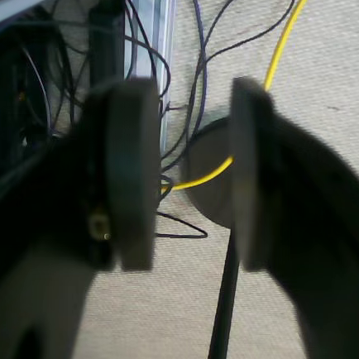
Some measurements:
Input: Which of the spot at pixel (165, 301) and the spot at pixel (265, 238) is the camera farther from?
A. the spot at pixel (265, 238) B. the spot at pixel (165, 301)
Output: B. the spot at pixel (165, 301)
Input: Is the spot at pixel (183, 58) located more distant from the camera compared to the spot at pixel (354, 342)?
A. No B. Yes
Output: B. Yes
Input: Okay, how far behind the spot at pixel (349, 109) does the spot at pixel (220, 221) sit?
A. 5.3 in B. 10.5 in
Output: A. 5.3 in
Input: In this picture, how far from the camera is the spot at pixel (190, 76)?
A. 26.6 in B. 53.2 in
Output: A. 26.6 in
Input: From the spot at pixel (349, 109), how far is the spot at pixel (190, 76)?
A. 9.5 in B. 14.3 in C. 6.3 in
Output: A. 9.5 in
